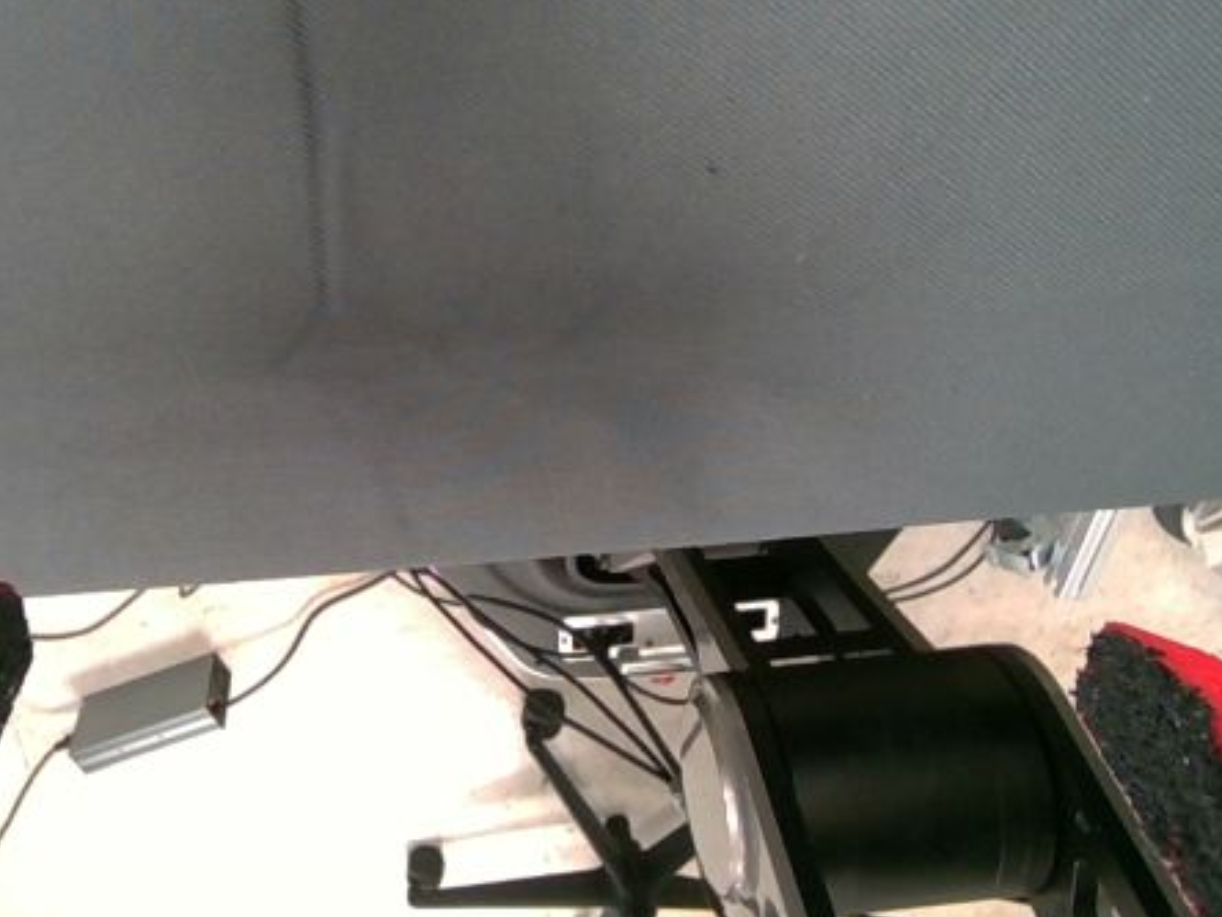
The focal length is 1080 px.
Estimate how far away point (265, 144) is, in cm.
17.8
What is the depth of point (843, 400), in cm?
21.5
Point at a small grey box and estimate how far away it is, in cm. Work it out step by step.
Position in the image: (144, 714)
Edge pixels: (73, 738), (230, 685)
Size in pixels = √((230 − 73)² + (738 − 685)²) = 166 px
Actual size ≈ 21.8 cm
Depth = focal length × actual size / size in pixels = 1080 × 21.8 / 166 = 141.8 cm
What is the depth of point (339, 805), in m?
1.596
